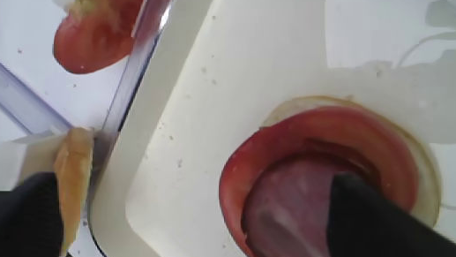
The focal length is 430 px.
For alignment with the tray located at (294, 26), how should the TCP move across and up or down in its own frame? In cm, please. 5.1 centimeters right and 2.3 centimeters up.
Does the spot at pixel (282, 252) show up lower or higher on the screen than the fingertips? Lower.
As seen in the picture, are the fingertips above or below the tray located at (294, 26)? Below.
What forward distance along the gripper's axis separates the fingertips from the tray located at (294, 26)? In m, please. 0.114 meters.
